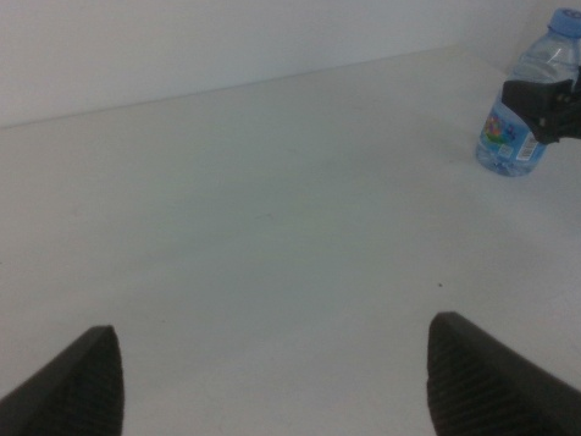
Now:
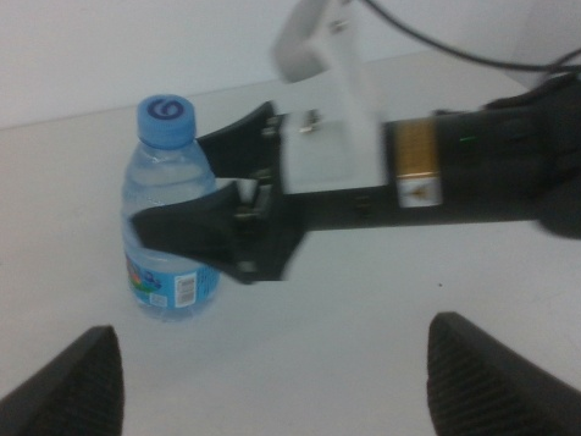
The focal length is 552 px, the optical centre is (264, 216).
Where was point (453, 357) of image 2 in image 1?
on the gripper
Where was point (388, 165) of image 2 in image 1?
moved
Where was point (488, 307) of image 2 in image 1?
[488, 306]
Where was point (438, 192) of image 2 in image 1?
moved
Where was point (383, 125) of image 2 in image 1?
moved
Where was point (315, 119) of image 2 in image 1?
moved
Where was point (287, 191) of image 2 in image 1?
moved
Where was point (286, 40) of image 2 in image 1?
moved
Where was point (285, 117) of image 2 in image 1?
moved
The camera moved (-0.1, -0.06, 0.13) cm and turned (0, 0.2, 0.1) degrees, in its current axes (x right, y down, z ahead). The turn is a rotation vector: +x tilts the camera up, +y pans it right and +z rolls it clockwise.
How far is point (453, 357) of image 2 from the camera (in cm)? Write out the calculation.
In image 1: it moves with the camera, so can't triangulate
Depth by eye ≈ 10.6 cm
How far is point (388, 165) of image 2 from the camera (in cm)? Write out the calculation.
In image 1: it moved, so can't triangulate
Depth by eye ≈ 26.9 cm
